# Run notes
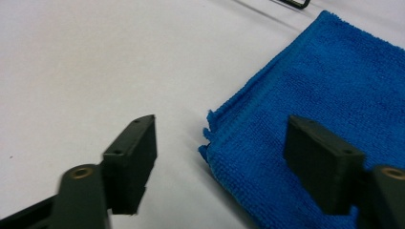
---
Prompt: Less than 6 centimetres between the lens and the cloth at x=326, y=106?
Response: no

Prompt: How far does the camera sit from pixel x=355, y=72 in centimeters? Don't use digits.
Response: fourteen centimetres

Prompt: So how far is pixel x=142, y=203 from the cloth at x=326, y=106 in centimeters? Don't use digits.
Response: thirteen centimetres

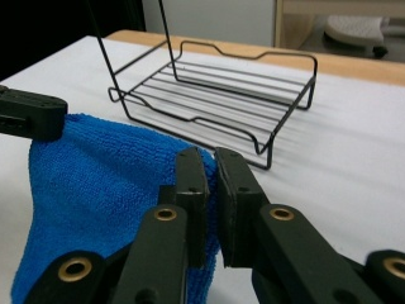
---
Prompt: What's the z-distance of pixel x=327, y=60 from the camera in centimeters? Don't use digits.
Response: forty-four centimetres

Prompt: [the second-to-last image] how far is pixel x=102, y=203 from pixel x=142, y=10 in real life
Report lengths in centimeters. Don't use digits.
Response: twenty centimetres

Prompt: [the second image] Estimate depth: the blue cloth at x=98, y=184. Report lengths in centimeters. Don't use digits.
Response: fifteen centimetres

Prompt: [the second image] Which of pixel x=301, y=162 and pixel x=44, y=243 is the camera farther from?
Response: pixel x=301, y=162

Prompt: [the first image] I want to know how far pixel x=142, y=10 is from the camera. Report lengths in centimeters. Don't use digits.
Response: twenty centimetres

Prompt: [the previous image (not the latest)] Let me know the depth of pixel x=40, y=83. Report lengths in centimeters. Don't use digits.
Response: seventeen centimetres

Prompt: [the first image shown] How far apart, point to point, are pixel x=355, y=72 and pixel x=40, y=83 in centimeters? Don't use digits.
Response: twenty-four centimetres

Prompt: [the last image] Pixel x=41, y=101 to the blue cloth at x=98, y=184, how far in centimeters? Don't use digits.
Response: seven centimetres

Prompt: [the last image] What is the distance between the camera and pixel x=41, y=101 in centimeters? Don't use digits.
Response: seventeen centimetres

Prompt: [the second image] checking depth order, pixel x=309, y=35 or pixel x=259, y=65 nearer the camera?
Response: pixel x=259, y=65

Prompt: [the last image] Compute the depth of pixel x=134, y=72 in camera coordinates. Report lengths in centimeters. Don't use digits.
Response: forty-six centimetres

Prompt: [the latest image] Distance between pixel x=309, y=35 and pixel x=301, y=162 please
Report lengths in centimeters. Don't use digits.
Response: one hundred eighty-four centimetres

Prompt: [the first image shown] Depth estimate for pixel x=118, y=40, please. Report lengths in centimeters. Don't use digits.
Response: eighteen centimetres

